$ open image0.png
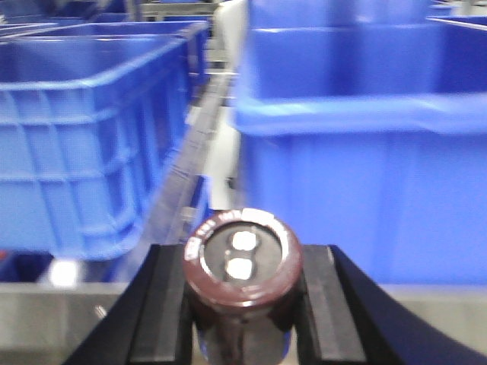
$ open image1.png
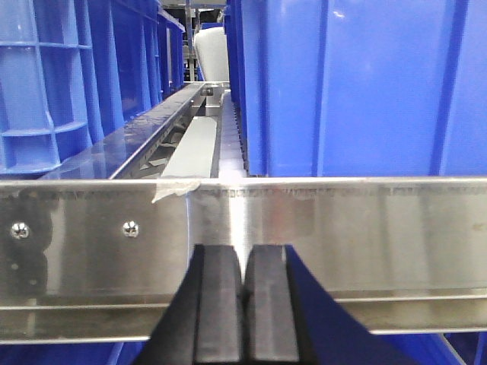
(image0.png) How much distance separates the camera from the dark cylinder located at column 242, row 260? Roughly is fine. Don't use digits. nine centimetres
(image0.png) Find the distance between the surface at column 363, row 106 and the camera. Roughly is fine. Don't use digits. twenty-three centimetres
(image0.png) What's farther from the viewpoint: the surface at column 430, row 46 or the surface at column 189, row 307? the surface at column 430, row 46
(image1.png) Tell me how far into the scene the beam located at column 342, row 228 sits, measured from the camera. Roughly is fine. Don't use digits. twenty centimetres
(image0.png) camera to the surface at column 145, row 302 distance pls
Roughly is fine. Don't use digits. eight centimetres
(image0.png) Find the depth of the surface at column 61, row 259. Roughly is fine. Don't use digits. thirty-seven centimetres
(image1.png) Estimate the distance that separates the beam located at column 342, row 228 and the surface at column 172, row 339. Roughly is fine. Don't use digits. fourteen centimetres
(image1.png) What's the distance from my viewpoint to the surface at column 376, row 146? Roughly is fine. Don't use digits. twenty-two centimetres
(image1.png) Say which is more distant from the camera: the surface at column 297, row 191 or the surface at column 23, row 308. the surface at column 23, row 308
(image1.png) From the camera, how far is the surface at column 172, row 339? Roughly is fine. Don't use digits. seven centimetres
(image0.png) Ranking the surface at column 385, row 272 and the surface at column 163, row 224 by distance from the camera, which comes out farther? the surface at column 163, row 224
